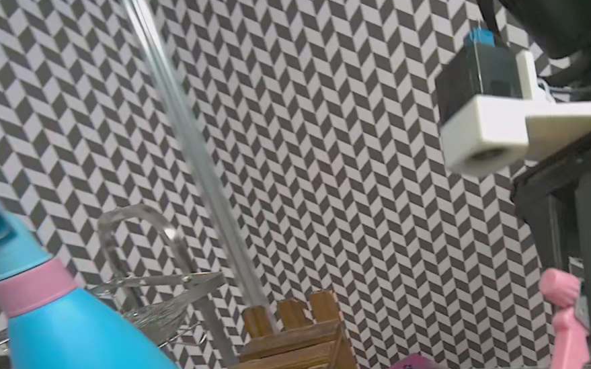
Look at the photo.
Operator: Please tell me the depth of the spot at 318,222 as seen from the camera. Report lengths in inches. Answer in JSON.
Robot: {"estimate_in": 33.5}
Operator: I'd like the distance from the camera to the spot at 253,196. Report lengths in inches. Answer in JSON.
Robot: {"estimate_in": 35.5}
Operator: Quick one: depth of the spot at 422,74? Report lengths in inches. Answer in JSON.
Robot: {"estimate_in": 27.5}
Operator: What's the distance from my viewpoint to the spot at 575,224? Report lengths in inches. Answer in JSON.
Robot: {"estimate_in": 8.9}
